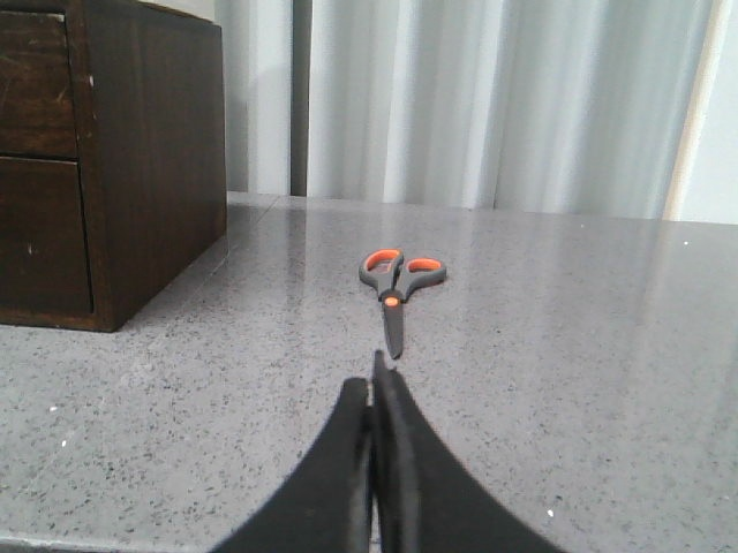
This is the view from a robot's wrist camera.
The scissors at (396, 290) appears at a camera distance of 45.8 centimetres.
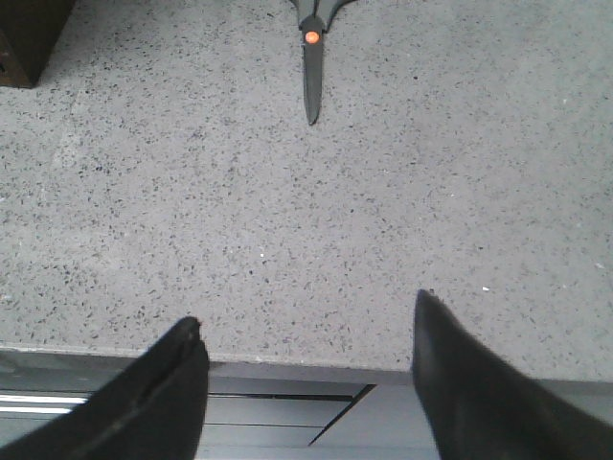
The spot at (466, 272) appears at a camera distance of 27.6 centimetres.
